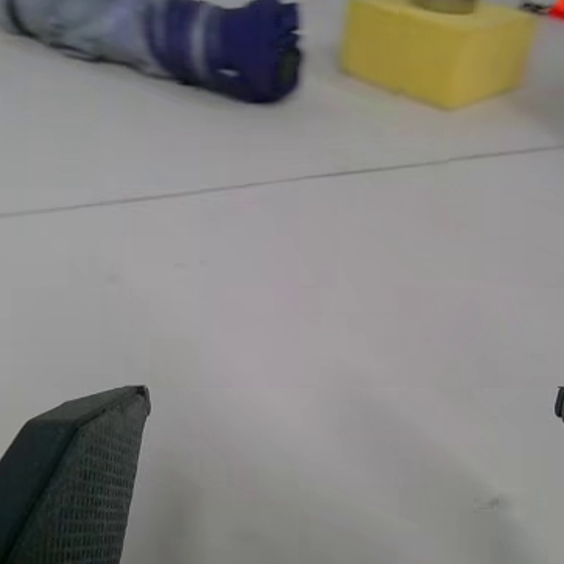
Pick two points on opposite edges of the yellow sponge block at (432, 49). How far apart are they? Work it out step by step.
Physical size ≈ 12.7 cm
Endpoints: (344, 35), (526, 64)
Size in the image = √((526 − 344)² + (64 − 35)²) = 184 px
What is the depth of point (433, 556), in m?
0.139
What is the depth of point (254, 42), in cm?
34.1
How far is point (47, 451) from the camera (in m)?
0.072
